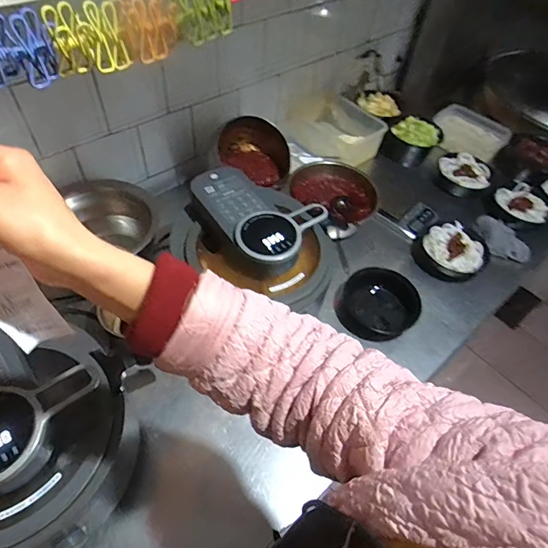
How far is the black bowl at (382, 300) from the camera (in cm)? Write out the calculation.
Edges: (333, 305), (421, 305)
True size: about 20.2 cm
Apparent size = 421 - 333 = 88 px
Focal length: about 390 px
Depth = focal length * true size / apparent size = 390 * 20.2 / 88 = 89.5 cm
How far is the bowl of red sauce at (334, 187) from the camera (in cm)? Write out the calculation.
Edges: (293, 172), (377, 206)
True size: about 24.7 cm
Apparent size = sqrt((377 - 293)^2 + (206 - 172)^2) = 91 px
Depth = focal length * true size / apparent size = 390 * 24.7 / 91 = 105.9 cm
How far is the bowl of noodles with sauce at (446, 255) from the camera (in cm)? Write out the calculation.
Edges: (411, 253), (490, 253)
True size: about 20.3 cm
Apparent size = 490 - 411 = 79 px
Depth = focal length * true size / apparent size = 390 * 20.3 / 79 = 100.2 cm
